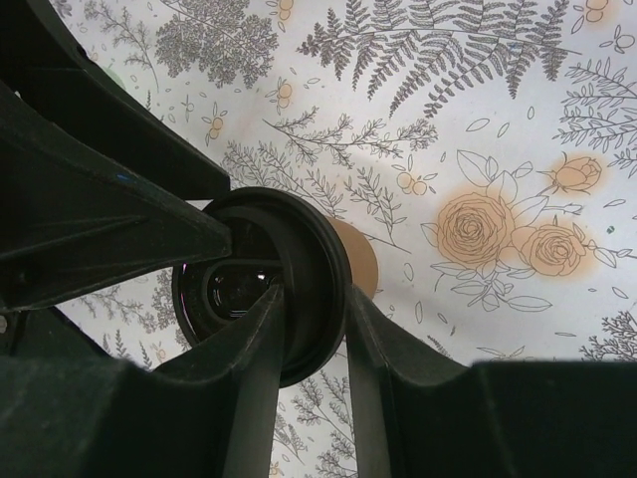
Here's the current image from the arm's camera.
### Checking: how far is point <236, 354> from the cup at <360, 261> (mm)? Format: JSON
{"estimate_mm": 160}

### Does point <145, 301> appear closer to the camera than the cup at <360, 261> in this picture? Format: JSON
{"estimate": false}

### Find the distance between point <575, 127> and the camera. Use mm. Format: JSON
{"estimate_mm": 194}

### Is point <60, 178> at a shallower depth than point <321, 247>? Format: JSON
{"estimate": true}

### How far into the scene is point <236, 354>, counting from the camera (mm)? Format: JSON
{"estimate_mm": 83}

### Estimate the true distance between point <321, 247> and point <575, 127>. Use mm. Format: JSON
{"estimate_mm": 145}

### Measure the straight-line distance from point <60, 178> to point <256, 365>. Use mm. Format: JSON
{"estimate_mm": 91}

